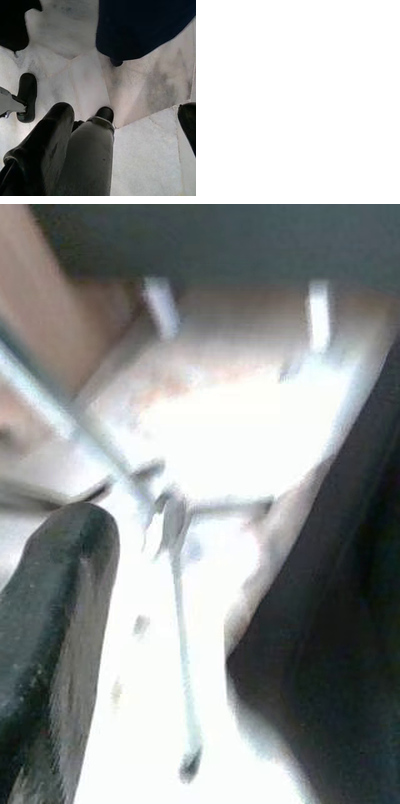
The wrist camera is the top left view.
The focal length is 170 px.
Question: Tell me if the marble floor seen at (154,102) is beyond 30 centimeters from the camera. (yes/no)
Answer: yes

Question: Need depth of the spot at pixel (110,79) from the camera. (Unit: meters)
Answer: around 0.614 meters

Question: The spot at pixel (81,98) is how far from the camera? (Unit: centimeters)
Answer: around 63.0 centimeters

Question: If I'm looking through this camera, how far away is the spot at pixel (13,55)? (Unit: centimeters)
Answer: around 64.1 centimeters

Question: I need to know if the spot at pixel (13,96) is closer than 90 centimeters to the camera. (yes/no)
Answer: yes

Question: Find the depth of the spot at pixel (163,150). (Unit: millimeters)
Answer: around 618 millimeters

